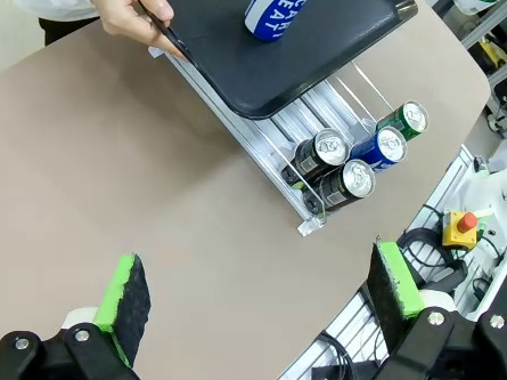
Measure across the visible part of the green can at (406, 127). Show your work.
True span: about 4.8 cm
Edges: (395, 110), (413, 137)
Span in the image = sqrt((413 - 395)^2 + (137 - 110)^2) = 32 px
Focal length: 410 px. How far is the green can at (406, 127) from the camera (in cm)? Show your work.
Distance from the camera = focal length * true span / span in the image = 410 * 4.8 / 32 = 61.5 cm
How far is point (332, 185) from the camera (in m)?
0.54
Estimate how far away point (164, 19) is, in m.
0.40
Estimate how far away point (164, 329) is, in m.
0.50
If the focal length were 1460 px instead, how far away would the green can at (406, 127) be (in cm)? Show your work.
Distance from the camera = focal length * true span / span in the image = 1460 * 4.8 / 32 = 219.0 cm
